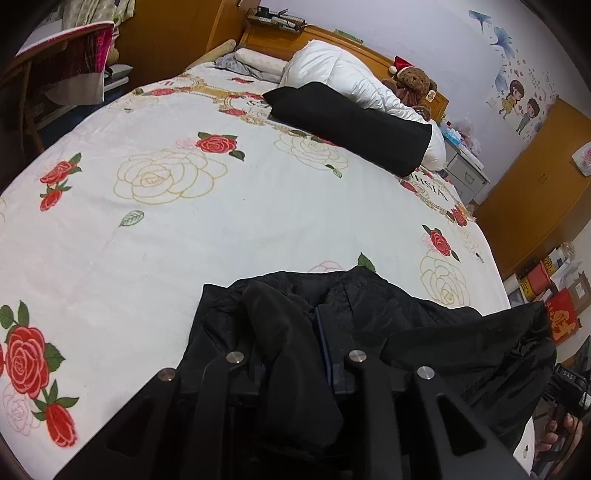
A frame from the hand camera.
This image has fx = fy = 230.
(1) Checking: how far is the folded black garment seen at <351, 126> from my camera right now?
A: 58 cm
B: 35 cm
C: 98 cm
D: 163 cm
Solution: A
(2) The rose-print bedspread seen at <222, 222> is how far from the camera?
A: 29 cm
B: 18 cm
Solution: A
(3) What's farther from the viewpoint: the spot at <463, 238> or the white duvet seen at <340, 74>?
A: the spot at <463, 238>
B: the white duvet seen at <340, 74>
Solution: B
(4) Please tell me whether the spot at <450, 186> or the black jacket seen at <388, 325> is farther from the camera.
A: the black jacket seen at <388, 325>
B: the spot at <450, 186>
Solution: B
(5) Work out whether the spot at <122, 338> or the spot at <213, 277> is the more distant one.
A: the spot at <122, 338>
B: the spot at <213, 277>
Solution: B
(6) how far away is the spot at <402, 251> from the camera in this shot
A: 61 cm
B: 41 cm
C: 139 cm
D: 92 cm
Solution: B
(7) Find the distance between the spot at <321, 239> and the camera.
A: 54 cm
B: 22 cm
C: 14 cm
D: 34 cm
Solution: D
